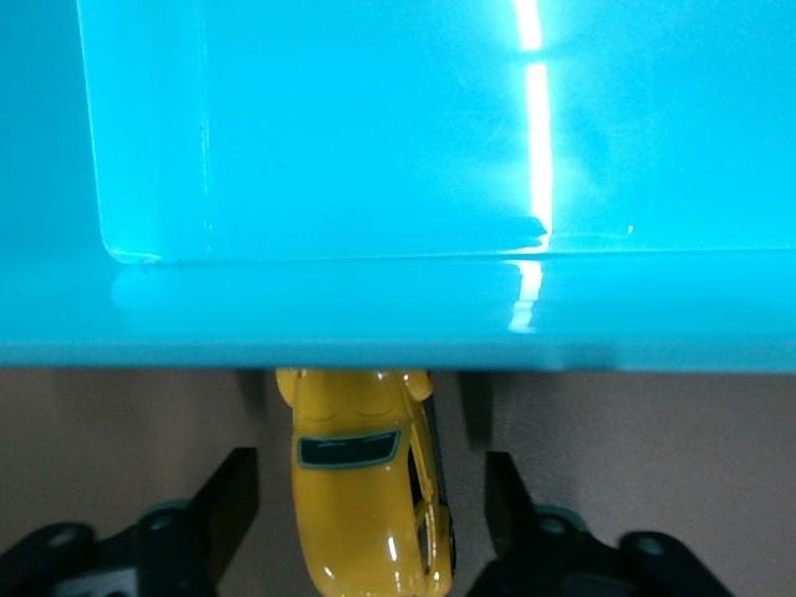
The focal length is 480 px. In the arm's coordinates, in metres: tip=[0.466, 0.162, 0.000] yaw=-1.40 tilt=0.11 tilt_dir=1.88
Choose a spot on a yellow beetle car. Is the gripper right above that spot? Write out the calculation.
Yellow beetle car: at (367, 491)
Spot straight below the gripper: (371, 486)
Gap right in the picture ≈ 0.004 m
Gap up in the picture ≈ 0.011 m
Picture right, in the arm's axes = (cos(yaw), sin(yaw)) = (cos(-1.40), sin(-1.40)) = (0.170, -0.985)
Picture up, in the arm's axes = (-sin(yaw), cos(yaw)) = (0.985, 0.170)
Move = gap right × picture right + gap up × picture up = 0.004 × (0.170, -0.985) + 0.011 × (0.985, 0.170) = (0.012, -0.002) m
New position = tip + move = (0.466, 0.162) + (0.012, -0.002) = (0.478, 0.160) m
Distance to move = √(0.012² + (-0.002)²) = 0.012 m
Lined up (within 0.02 m)? 0.012 < 0.02, so yes
